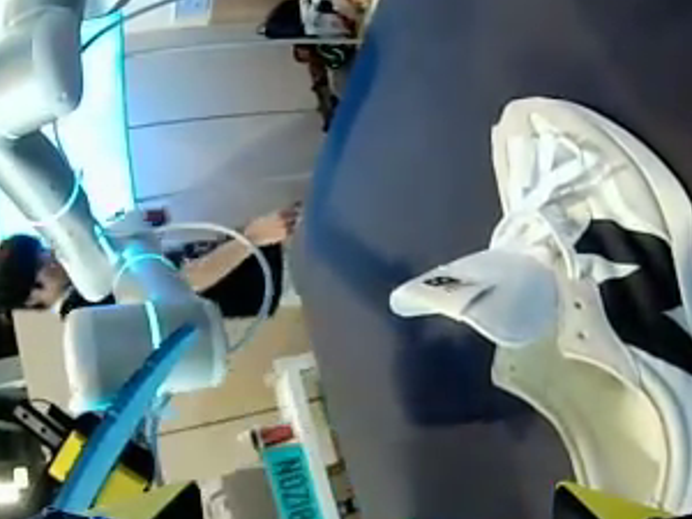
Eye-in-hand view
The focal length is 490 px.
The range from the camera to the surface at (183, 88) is 104.1in.
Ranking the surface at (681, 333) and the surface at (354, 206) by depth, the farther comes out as the surface at (354, 206).
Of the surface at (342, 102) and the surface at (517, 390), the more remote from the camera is the surface at (342, 102).
